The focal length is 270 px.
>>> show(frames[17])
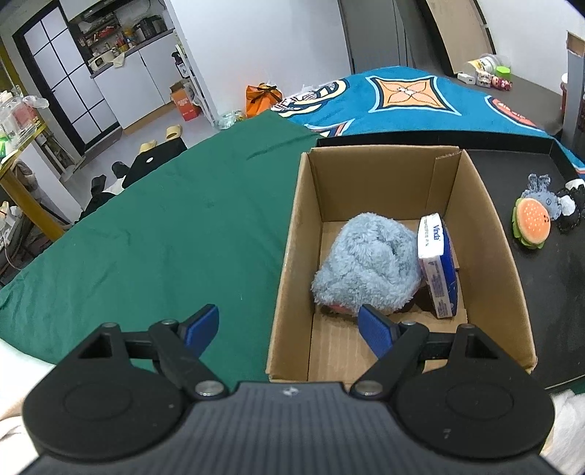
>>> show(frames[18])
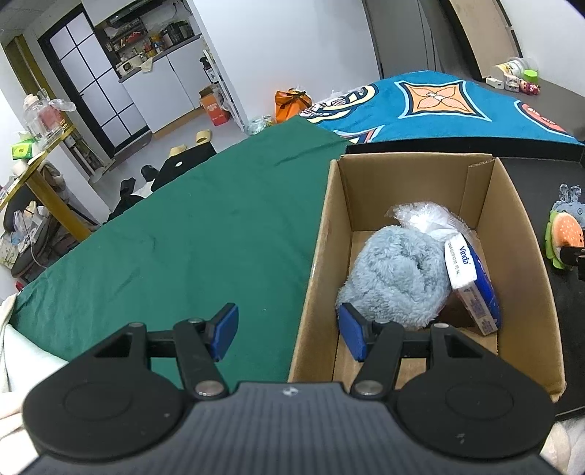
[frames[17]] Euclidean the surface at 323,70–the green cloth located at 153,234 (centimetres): 156
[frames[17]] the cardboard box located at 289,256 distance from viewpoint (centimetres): 18
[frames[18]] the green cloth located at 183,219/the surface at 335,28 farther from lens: surface at 335,28
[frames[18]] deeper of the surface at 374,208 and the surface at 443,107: surface at 443,107
